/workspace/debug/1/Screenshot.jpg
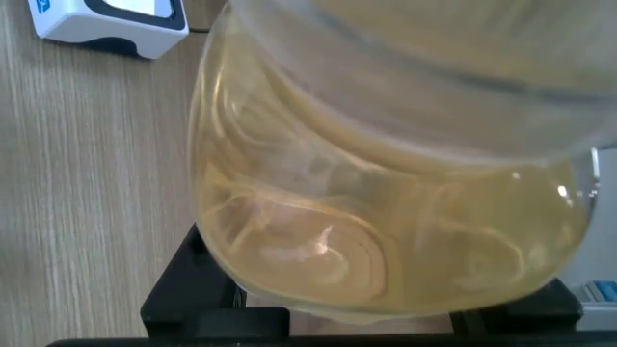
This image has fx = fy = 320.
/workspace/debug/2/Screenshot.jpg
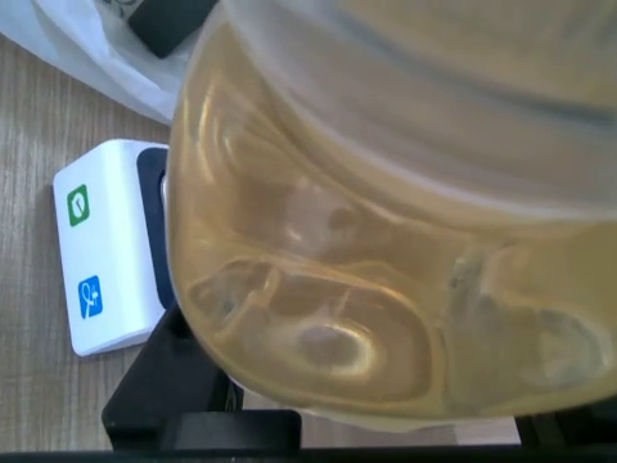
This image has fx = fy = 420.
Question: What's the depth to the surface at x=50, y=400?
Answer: That's 187 mm.

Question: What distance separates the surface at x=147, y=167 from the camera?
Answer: It's about 212 mm away.

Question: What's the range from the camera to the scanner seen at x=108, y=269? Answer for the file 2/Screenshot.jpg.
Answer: About 187 mm.

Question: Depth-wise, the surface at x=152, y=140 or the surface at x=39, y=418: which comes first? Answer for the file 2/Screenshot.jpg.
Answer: The closer one is the surface at x=39, y=418.

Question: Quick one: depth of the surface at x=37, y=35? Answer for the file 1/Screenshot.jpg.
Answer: Maybe 247 mm.

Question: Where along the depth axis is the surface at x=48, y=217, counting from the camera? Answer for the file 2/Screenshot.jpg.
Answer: Somewhere near 213 mm.

